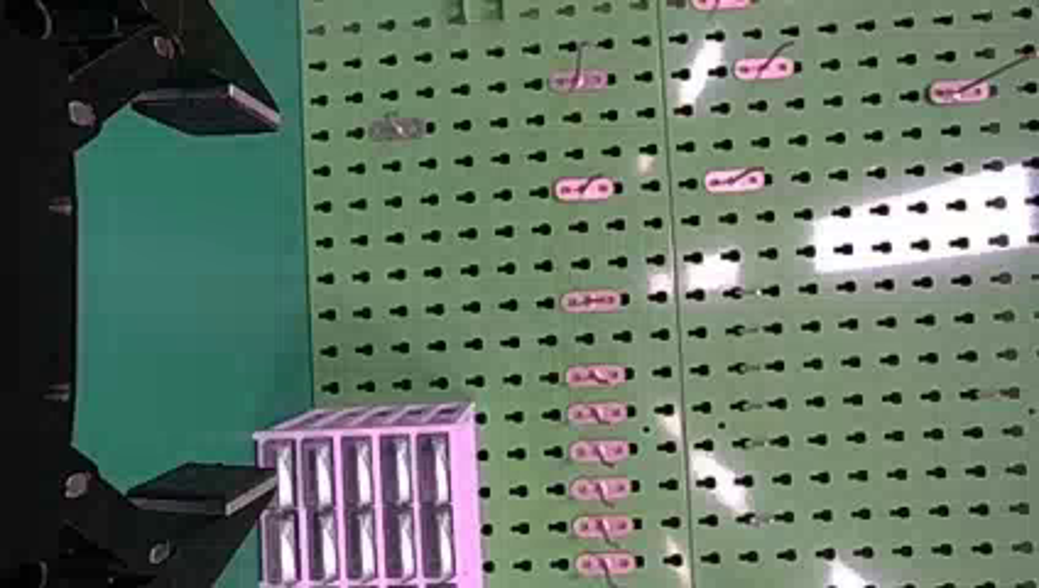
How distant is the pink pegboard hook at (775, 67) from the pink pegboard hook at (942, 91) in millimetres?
217 mm

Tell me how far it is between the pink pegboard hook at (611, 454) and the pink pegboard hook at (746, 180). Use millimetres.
405 mm

